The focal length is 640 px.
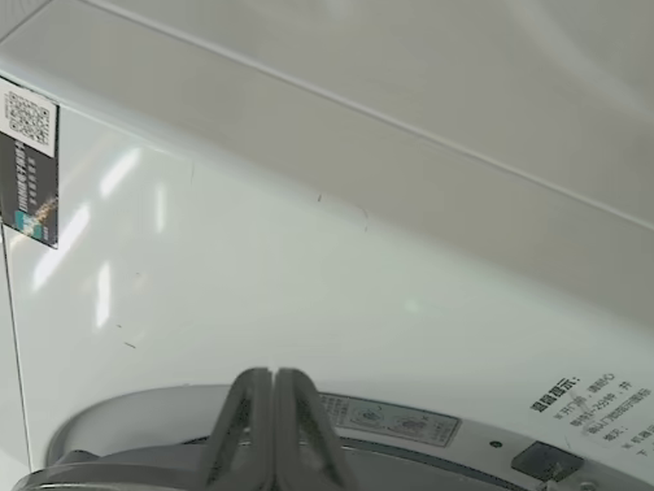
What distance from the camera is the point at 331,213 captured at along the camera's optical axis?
0.183 metres

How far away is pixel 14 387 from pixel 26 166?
15.4 centimetres

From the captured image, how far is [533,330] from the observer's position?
0.196 metres

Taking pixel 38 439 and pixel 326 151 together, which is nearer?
pixel 326 151

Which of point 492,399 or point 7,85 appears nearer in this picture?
point 7,85

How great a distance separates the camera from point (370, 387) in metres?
0.232

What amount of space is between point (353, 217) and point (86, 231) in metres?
0.095

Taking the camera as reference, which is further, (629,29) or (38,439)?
(38,439)

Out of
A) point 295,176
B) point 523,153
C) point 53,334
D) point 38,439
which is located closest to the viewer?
point 295,176

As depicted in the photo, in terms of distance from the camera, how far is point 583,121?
9.12 inches

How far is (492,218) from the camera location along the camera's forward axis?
7.58 inches

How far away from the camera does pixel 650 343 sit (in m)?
0.188

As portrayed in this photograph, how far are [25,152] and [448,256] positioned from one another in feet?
0.445

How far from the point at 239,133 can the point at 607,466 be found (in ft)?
0.556

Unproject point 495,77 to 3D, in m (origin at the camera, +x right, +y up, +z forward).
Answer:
(0.058, 0.058, 0.235)

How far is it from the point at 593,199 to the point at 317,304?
0.296 ft

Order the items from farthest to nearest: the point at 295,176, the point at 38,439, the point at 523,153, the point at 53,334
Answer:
1. the point at 38,439
2. the point at 53,334
3. the point at 523,153
4. the point at 295,176

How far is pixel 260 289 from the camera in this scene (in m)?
0.211

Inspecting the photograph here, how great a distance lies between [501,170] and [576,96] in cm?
5.7

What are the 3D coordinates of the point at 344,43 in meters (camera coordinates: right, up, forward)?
(0.006, 0.068, 0.225)

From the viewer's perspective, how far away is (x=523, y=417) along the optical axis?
0.224 meters

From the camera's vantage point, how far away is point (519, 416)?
0.735 feet

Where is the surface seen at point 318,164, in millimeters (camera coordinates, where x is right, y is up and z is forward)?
(-3, 23, 188)
